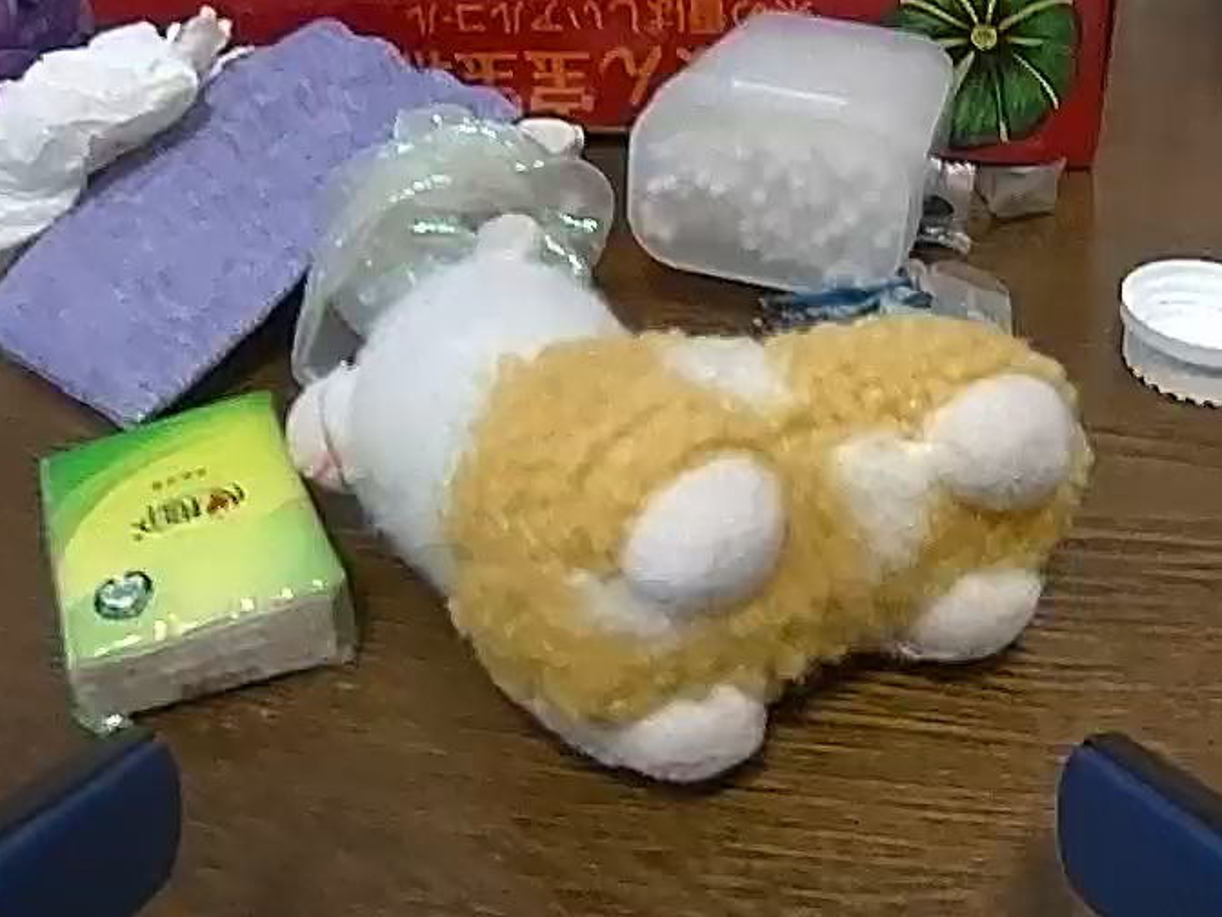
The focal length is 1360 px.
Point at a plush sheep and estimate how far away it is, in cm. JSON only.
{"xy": [711, 512], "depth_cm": 18.0}
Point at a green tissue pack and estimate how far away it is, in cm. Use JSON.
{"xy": [184, 550], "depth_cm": 23.0}
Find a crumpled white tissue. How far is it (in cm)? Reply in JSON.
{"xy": [84, 124], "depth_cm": 33.8}
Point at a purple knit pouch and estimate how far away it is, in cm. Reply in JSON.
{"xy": [199, 221], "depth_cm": 33.8}
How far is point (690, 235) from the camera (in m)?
0.305
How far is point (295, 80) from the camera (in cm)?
37.5
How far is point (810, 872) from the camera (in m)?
0.192
